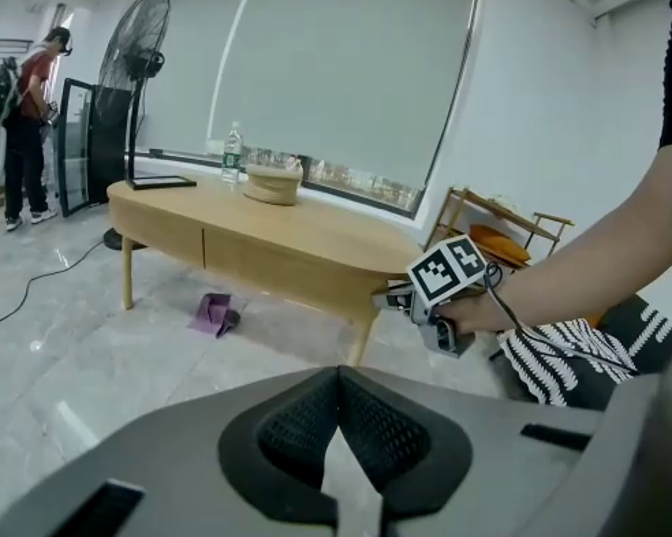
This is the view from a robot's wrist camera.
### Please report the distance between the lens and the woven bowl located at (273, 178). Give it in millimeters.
Around 550 mm.

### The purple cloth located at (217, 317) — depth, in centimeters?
The purple cloth located at (217, 317) sits about 73.1 cm away.

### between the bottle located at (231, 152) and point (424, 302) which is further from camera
The farther one is the bottle located at (231, 152).

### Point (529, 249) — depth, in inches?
The camera is 47.8 in from point (529, 249).

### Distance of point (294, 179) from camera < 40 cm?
No

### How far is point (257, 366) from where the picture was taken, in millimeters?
That's 625 mm.

